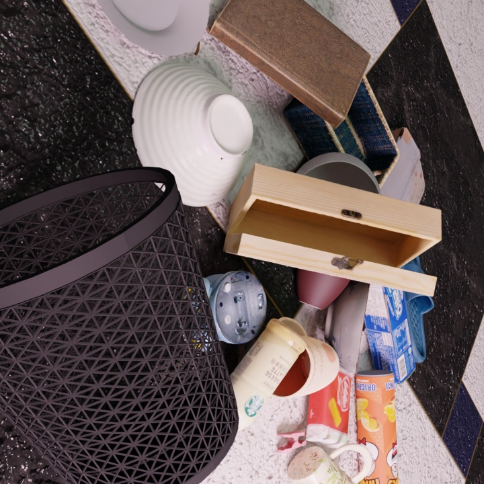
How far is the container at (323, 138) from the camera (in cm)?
96.7
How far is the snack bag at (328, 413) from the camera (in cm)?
90.5
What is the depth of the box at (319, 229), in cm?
77.8
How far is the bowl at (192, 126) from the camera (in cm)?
74.1
